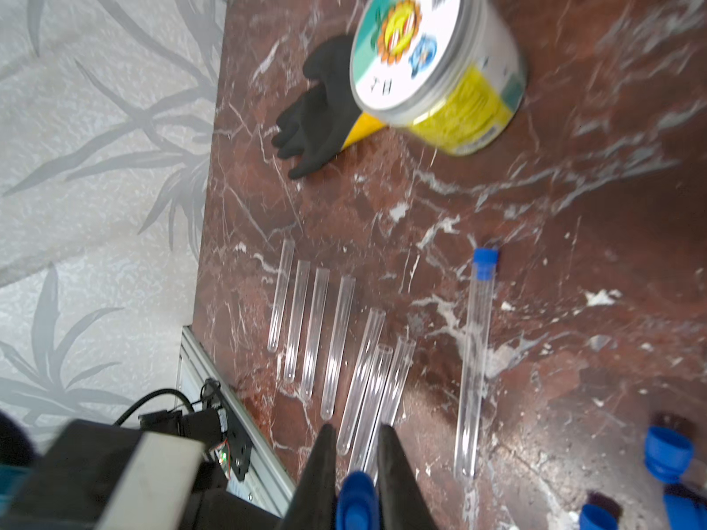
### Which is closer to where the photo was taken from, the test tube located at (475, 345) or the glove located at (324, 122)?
Between the test tube located at (475, 345) and the glove located at (324, 122), the one that comes first in depth is the test tube.

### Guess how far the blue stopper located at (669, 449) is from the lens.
The distance between the lens and the blue stopper located at (669, 449) is 13.8 cm.

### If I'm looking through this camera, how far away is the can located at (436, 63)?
The can located at (436, 63) lies at roughly 15.0 cm from the camera.

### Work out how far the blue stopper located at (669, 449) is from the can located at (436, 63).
Between the blue stopper located at (669, 449) and the can located at (436, 63), the distance is 20.4 cm.

